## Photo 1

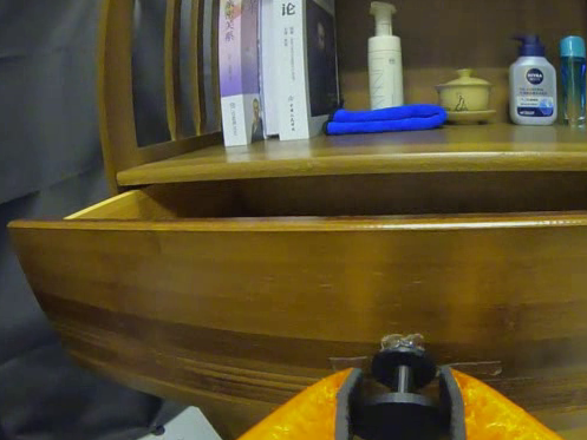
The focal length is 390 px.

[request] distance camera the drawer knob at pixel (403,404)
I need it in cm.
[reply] About 10.8 centimeters
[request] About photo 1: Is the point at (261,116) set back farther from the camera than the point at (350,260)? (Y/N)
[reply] Y
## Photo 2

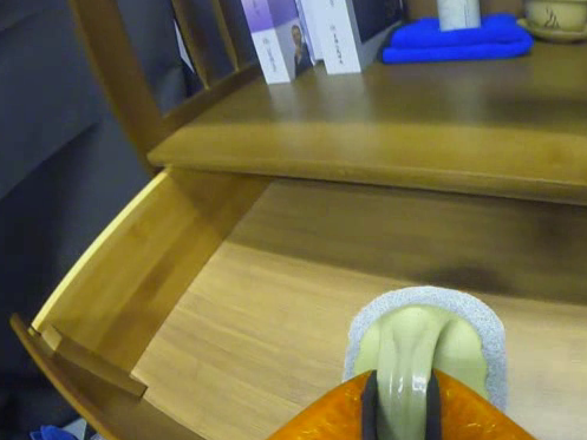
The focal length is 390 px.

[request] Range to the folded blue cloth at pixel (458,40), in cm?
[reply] About 27.8 centimeters
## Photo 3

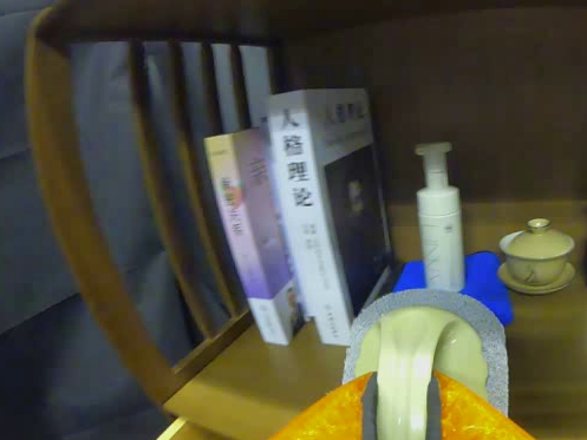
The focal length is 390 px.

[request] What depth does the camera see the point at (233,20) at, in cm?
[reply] About 34.0 centimeters
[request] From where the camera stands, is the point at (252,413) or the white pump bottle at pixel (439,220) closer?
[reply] The point at (252,413)
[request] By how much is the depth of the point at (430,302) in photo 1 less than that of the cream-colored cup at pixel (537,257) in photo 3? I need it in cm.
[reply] 18.1 centimeters
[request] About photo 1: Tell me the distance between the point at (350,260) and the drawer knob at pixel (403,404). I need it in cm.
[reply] About 6.2 centimeters
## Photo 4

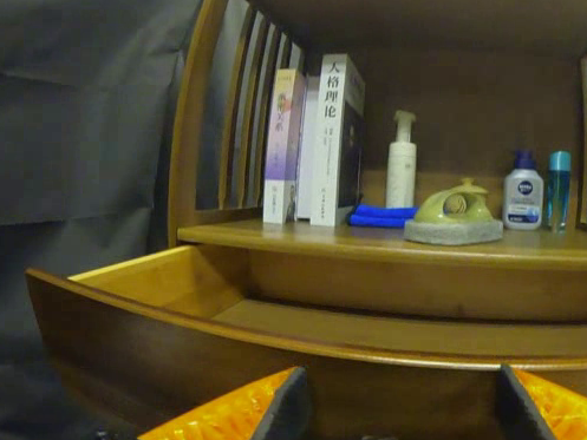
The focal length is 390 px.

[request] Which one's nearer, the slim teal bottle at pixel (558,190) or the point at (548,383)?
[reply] The point at (548,383)
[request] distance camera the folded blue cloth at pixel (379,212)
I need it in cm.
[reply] About 51.3 centimeters
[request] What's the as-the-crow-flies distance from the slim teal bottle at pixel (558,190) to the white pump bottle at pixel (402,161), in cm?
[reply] About 24.8 centimeters
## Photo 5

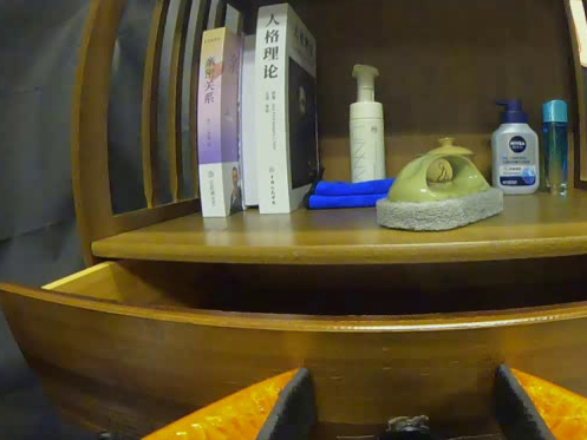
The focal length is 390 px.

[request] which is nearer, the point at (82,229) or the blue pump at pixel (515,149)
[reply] The point at (82,229)
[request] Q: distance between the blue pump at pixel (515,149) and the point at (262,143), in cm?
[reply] About 30.2 centimeters
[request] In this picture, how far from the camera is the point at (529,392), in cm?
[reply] About 10.2 centimeters
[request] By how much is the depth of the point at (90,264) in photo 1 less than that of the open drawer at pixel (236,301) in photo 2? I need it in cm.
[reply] 10.4 centimeters
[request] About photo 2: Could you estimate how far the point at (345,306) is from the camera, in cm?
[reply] About 26.2 centimeters
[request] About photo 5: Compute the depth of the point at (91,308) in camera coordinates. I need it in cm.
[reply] About 17.8 centimeters
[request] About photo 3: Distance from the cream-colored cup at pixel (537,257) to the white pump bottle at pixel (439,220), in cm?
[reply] About 10.8 centimeters
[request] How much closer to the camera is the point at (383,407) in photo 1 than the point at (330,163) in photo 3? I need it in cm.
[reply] 21.9 centimeters
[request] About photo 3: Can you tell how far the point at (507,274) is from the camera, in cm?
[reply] About 36.9 centimeters
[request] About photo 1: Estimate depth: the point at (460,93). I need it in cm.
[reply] About 42.0 centimeters
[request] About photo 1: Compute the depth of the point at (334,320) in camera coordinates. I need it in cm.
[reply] About 15.3 centimeters
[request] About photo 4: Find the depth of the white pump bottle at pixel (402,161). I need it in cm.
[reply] About 55.1 centimeters
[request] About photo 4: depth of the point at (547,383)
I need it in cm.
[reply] About 10.4 centimeters
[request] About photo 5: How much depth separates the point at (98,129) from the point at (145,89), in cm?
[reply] About 6.8 centimeters
